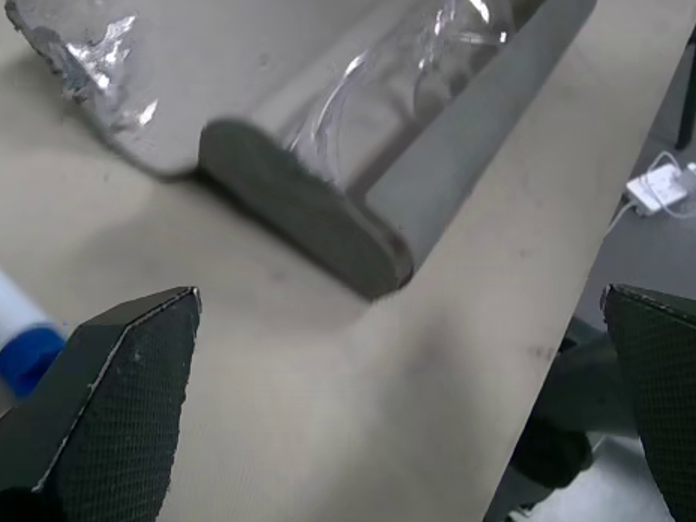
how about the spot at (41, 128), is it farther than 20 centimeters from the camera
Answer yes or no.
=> No
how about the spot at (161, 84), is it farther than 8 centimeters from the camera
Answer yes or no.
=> Yes
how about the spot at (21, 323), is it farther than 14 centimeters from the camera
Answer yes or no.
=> No
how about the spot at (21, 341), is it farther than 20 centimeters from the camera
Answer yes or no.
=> No
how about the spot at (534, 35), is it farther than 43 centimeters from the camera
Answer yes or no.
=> No
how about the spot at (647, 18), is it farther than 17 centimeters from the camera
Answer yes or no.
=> Yes
